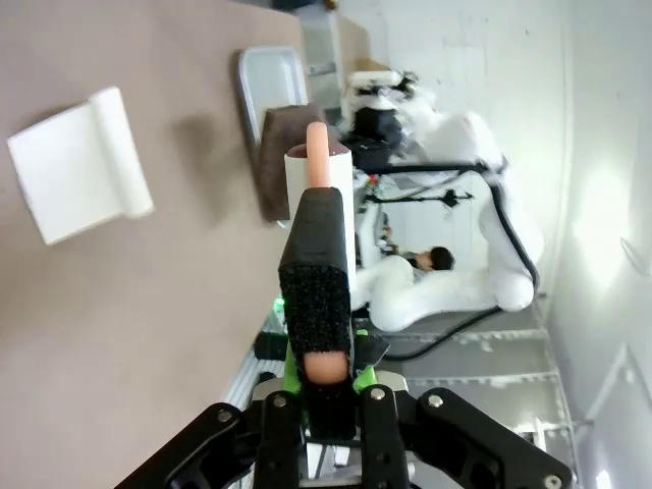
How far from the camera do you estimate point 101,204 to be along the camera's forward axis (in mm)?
269

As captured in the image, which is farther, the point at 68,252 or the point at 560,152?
the point at 560,152

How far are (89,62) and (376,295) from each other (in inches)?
34.49

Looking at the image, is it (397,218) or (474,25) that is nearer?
(474,25)

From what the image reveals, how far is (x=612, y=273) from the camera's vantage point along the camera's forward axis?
245.4 centimetres

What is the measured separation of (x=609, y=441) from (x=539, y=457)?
3252 millimetres

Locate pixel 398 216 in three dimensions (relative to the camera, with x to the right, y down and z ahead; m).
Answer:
(0.766, -0.545, 4.186)

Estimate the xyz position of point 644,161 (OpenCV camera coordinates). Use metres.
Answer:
(2.250, -0.737, 1.897)

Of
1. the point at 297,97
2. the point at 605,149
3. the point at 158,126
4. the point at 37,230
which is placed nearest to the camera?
the point at 37,230

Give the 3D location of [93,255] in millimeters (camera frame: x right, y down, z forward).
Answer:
(-241, -8, 317)

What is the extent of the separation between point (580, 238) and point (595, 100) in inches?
55.12

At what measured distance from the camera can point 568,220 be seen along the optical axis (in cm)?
345.7

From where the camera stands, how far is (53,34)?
22.4 cm

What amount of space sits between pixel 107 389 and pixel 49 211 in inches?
7.59

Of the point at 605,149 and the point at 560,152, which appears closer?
the point at 605,149

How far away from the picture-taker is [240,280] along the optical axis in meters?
0.616

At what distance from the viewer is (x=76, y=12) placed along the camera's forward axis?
9.56 inches

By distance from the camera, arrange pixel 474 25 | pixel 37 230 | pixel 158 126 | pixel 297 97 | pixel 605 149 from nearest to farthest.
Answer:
pixel 37 230
pixel 158 126
pixel 297 97
pixel 605 149
pixel 474 25

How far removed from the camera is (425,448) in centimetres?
10.6

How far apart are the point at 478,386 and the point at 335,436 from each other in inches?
145.90

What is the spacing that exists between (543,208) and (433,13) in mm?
2478

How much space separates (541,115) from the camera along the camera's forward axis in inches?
129.88

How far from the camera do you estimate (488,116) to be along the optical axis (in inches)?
136.50
